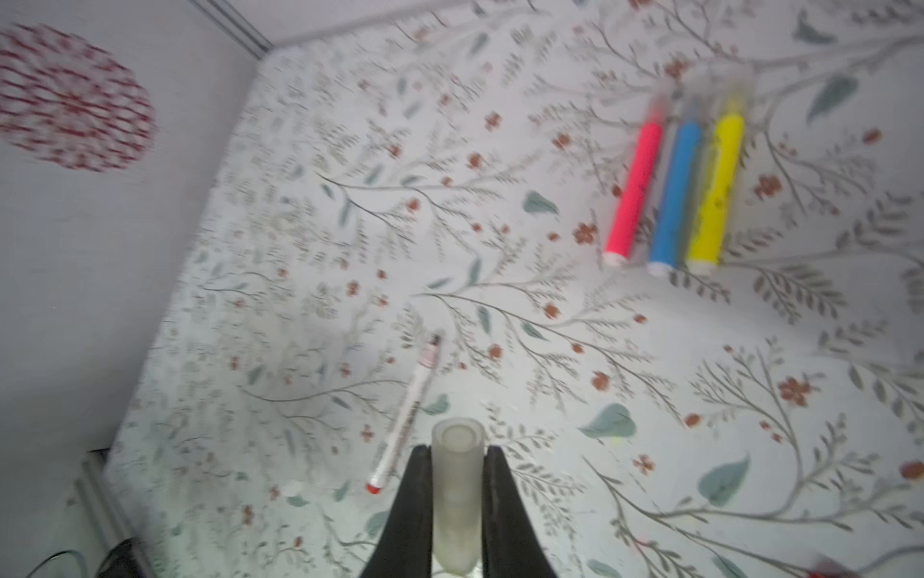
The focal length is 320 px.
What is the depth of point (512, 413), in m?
0.240
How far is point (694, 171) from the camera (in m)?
0.214
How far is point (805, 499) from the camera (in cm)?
16.4
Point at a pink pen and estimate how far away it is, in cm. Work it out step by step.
Location: (652, 129)
Opposite edges: (613, 265), (665, 85)
Size in pixels = √((665 − 613)² + (265 − 85)²) = 187 px
Real size ≈ 13.6 cm
Distance from the camera = focal length × real size / size in pixels = 320 × 13.6 / 187 = 23.3 cm
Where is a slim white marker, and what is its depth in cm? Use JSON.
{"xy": [386, 456], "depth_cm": 26.5}
